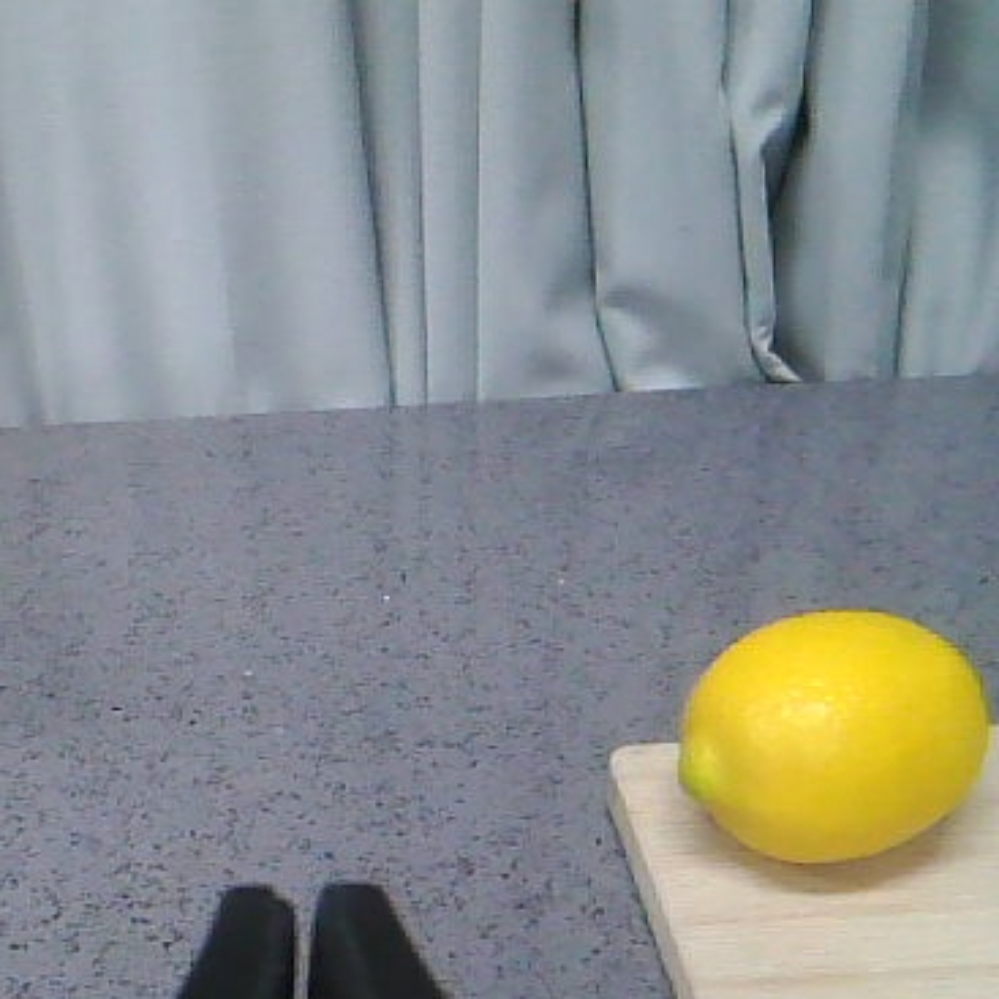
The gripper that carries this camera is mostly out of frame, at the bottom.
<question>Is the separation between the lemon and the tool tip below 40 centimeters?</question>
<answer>Yes.</answer>
